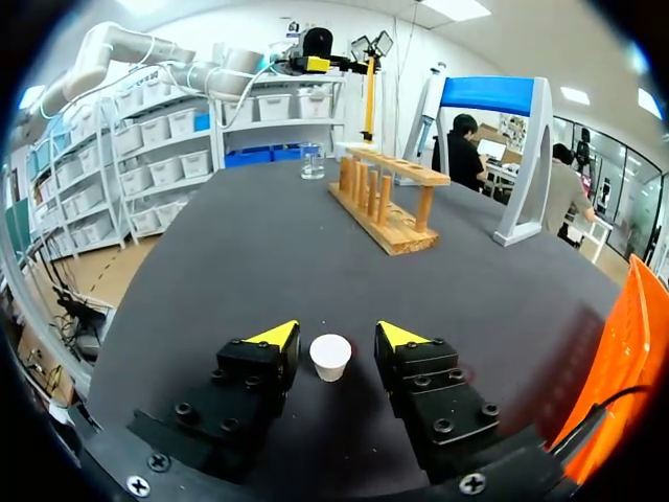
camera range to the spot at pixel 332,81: 159 centimeters.
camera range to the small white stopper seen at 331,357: 10 centimeters.
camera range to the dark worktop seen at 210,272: 20 centimeters.
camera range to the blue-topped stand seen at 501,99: 23 centimeters.
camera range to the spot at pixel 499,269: 21 centimeters.
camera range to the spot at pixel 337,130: 223 centimeters.
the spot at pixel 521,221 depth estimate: 34 centimeters.
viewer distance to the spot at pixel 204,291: 17 centimeters.
